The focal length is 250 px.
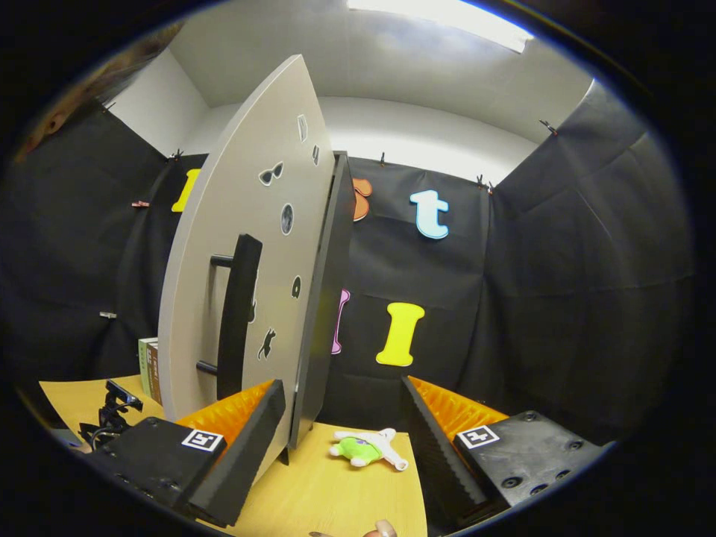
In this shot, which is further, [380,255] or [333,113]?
[333,113]

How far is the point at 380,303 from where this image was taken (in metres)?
1.003

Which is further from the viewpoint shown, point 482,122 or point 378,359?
point 482,122

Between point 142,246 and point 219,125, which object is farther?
point 219,125

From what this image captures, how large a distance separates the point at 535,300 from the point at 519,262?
20.9 centimetres

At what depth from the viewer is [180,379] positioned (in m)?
0.105

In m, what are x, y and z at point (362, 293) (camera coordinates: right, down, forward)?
(0.021, 0.120, 1.005)

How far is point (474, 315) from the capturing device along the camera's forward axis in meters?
1.010

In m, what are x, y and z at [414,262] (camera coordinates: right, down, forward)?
(0.251, -0.032, 1.039)

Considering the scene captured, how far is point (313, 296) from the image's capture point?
470 millimetres

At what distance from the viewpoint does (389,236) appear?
3.449ft

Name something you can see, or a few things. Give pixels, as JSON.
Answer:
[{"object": "door", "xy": [233, 261]}]

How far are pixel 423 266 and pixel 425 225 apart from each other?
217 mm

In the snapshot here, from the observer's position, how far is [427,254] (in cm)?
104.7

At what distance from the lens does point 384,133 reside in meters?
1.408

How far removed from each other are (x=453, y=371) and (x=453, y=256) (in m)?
0.616

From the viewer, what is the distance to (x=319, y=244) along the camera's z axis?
495mm

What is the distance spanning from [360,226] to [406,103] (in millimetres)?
1533
